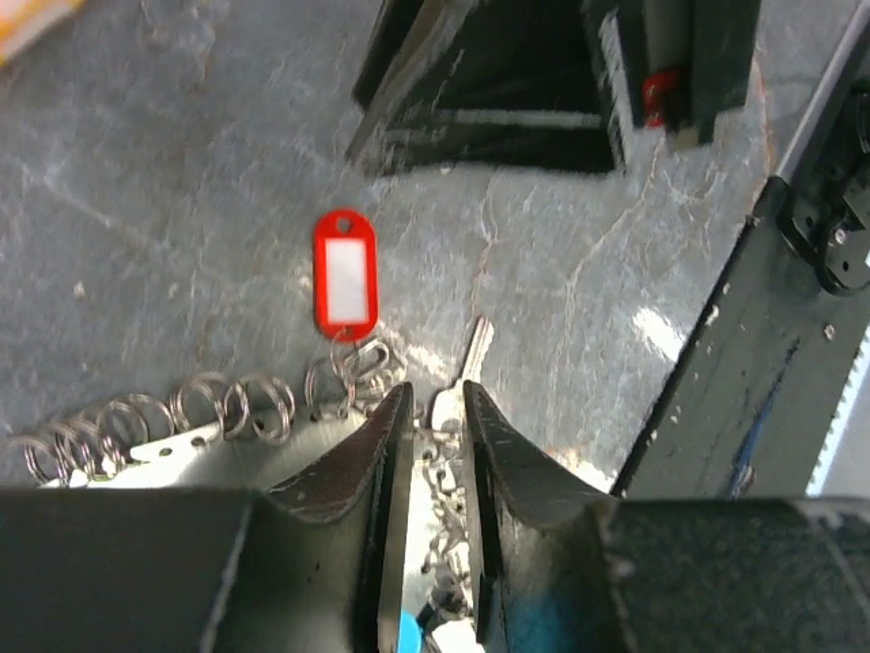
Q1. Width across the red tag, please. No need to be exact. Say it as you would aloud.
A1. Two centimetres

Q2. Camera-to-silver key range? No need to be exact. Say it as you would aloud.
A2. Twenty-two centimetres

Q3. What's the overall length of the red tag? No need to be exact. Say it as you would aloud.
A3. Five centimetres

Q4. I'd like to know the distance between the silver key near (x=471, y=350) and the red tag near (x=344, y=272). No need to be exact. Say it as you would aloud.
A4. Six centimetres

